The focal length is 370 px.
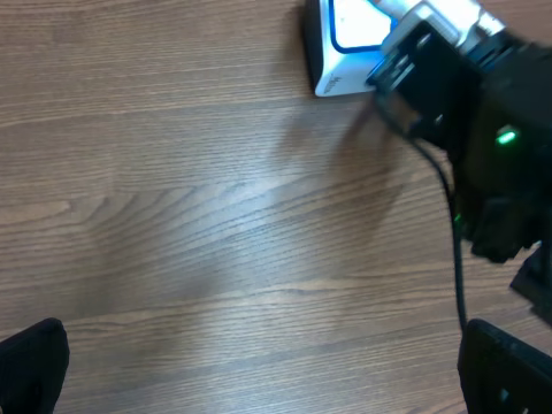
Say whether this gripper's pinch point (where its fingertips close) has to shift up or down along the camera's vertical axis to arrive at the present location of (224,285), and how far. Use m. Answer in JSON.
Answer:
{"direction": "down", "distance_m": 0.052}

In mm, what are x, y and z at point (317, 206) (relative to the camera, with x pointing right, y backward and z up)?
(48, -434, 1)

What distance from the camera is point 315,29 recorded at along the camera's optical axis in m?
0.402

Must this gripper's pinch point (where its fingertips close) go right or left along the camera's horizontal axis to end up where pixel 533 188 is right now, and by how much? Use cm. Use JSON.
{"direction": "right", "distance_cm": 14.4}

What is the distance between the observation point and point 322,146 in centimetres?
44.2

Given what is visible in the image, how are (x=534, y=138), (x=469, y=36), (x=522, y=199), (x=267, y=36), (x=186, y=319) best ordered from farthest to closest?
(x=267, y=36), (x=186, y=319), (x=469, y=36), (x=522, y=199), (x=534, y=138)

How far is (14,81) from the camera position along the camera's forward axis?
0.378 meters

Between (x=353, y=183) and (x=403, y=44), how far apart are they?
197mm

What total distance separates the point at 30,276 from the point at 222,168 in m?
0.227

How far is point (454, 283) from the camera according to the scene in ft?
1.513

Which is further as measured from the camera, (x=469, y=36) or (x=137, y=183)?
(x=137, y=183)

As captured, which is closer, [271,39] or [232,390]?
[232,390]

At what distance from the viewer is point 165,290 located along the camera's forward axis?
0.390 meters

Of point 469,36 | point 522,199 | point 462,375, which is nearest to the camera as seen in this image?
point 462,375

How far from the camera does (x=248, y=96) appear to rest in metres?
0.429

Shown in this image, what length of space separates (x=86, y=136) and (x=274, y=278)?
0.255 meters

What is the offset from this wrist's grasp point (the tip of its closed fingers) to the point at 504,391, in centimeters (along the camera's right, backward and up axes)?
(5.0, 2.1, -0.2)

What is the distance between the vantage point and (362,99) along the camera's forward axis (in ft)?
1.503

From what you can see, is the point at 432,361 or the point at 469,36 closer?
the point at 469,36

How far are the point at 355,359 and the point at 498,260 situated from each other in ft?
0.723

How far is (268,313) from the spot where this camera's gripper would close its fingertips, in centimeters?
32.7

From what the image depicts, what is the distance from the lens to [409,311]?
1.462 ft

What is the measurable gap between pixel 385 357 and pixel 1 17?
1.852 ft

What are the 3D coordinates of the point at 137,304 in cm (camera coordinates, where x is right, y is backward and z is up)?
(-14.5, -38.3, -10.2)

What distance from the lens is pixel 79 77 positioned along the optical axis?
1.285 feet

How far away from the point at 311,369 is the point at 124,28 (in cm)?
43.3

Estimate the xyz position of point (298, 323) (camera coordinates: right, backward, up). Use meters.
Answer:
(0.024, -0.417, -0.130)
